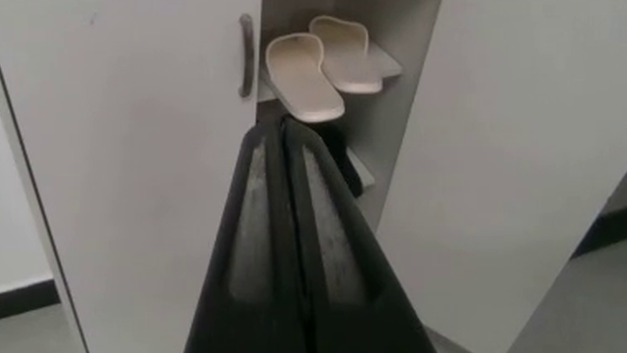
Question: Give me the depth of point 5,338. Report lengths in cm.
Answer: 91.0

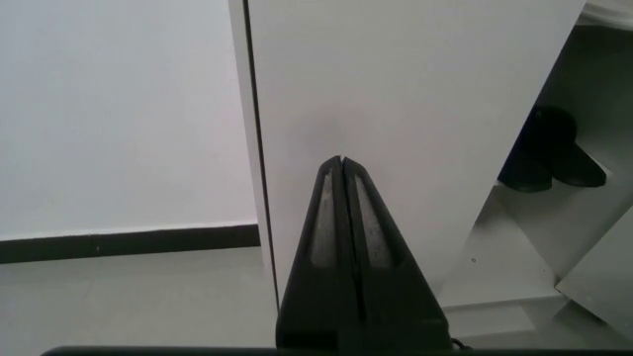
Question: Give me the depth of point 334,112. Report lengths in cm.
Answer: 24.2

